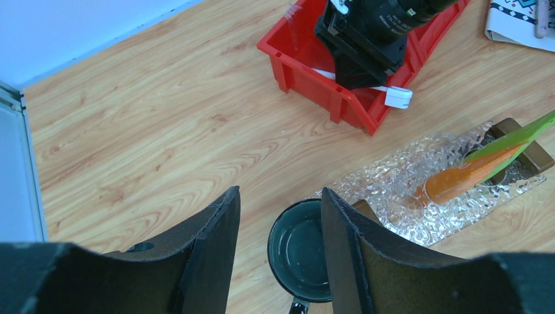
A straight line from the surface at (172, 154) to the green tube at (517, 140) would be 0.39 m long.
A straight line from the surface at (128, 117) to the dark mug at (302, 252) would be 0.34 m long.
A straight line from the orange tube at (458, 183) to the tray at (406, 190) would be 0.13 m long.
A straight line from the surface at (277, 174) to the surface at (153, 106) would be 0.23 m long.
A straight line from the surface at (495, 31) to the surface at (161, 41) would be 0.52 m long.
In terms of distance to the camera, between the green tube at (517, 140) and the tray at (406, 190) the larger belongs to the tray.
From the viewpoint, the surface at (503, 40) is farther than the orange tube at (458, 183) by approximately 0.17 m.
The distance from the camera to the dark mug at (302, 252) is 0.33 m.
